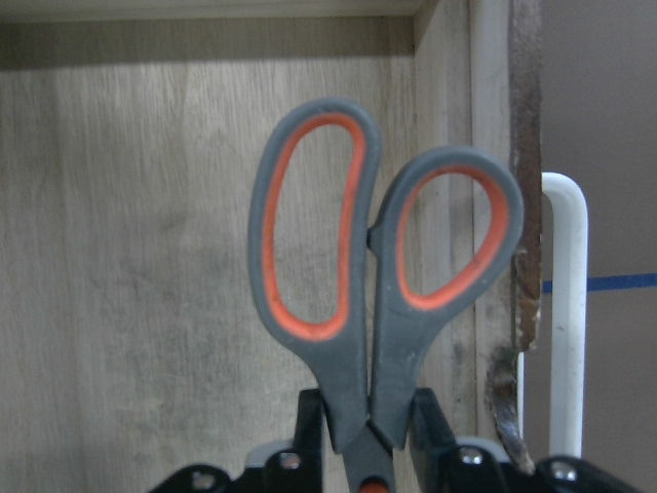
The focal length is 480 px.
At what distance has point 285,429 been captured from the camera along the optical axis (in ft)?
0.728

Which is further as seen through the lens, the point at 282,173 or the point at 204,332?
the point at 204,332

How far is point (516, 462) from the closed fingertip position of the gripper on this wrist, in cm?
5.8

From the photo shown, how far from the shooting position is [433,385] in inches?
8.36

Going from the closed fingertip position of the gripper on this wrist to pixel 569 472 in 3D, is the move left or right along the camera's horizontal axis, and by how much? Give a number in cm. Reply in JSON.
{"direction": "right", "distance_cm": 4.0}

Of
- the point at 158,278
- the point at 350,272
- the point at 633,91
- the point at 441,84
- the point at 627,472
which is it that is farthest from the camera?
the point at 627,472

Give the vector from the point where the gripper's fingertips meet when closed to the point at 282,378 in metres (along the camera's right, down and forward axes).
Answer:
(-0.034, 0.002, 0.058)

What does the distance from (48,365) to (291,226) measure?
0.121m

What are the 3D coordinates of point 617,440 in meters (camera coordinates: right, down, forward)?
(0.213, 0.142, 0.352)

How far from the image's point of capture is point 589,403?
0.348m

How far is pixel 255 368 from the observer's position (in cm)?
21.7

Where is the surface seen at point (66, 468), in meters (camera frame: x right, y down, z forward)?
(-0.118, 0.099, 0.213)

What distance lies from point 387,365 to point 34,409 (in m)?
0.167

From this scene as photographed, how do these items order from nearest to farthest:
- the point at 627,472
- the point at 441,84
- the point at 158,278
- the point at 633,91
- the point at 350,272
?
1. the point at 350,272
2. the point at 441,84
3. the point at 158,278
4. the point at 633,91
5. the point at 627,472

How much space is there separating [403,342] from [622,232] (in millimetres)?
269

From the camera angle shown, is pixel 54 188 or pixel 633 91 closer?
pixel 54 188

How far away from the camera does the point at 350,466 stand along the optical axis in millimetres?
140

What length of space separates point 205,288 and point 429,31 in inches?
5.55

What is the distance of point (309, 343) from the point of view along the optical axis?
0.137m

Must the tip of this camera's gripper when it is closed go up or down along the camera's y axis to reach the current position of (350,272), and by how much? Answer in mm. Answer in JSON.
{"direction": "up", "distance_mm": 51}

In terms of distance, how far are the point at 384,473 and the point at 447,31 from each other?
154mm

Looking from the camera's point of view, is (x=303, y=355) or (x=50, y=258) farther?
(x=50, y=258)

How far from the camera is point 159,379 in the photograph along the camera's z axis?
8.37 inches

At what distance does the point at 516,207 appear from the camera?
0.448 feet

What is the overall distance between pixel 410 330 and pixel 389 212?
0.034 meters

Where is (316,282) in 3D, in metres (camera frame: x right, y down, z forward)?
(-0.006, 0.016, 0.215)

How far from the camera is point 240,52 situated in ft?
0.649
